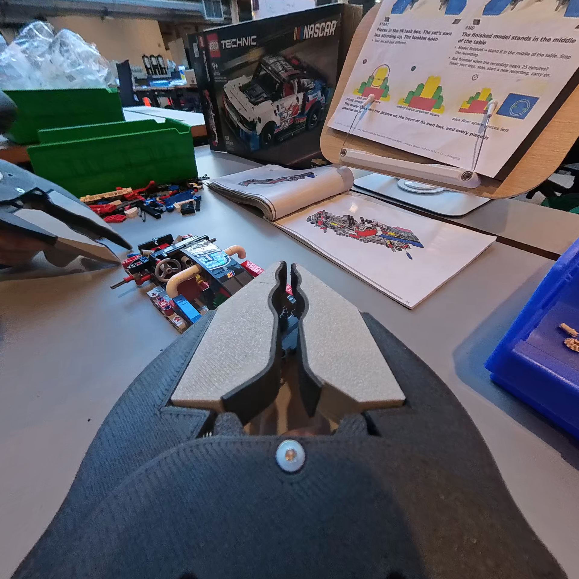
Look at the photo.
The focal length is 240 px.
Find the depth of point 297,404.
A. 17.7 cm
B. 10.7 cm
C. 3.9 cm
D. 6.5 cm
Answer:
A. 17.7 cm
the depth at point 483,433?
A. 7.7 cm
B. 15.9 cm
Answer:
B. 15.9 cm
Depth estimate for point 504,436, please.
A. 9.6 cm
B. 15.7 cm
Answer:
B. 15.7 cm
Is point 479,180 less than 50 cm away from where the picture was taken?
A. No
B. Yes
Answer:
B. Yes
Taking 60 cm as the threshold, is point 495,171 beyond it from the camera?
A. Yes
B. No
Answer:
B. No
